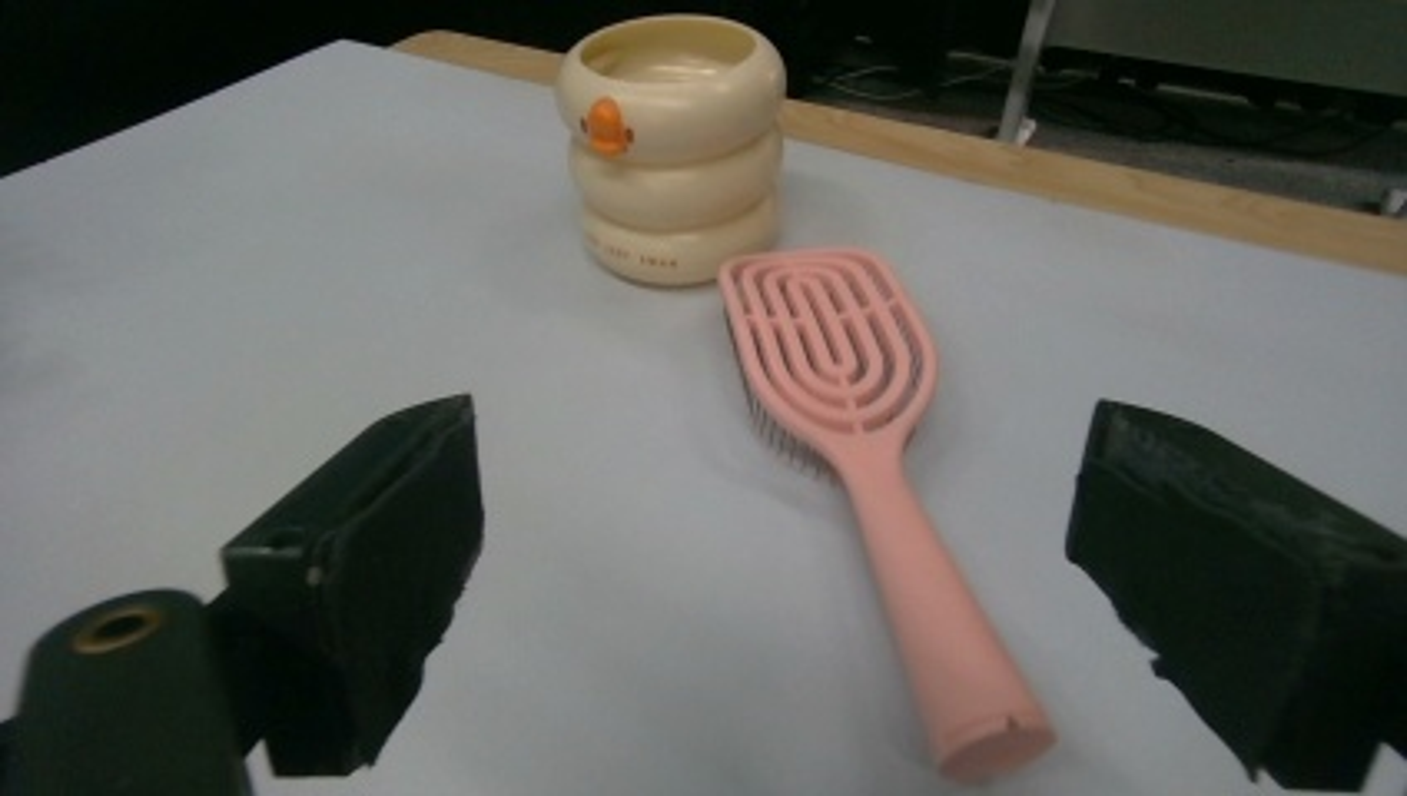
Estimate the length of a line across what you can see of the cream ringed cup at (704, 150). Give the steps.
Real size: about 9.6 cm
Endpoints: (569, 150), (781, 150)
Apparent size = 781 - 569 = 212 px
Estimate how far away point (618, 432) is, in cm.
28.9
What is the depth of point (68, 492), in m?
0.281
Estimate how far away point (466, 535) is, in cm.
8.6
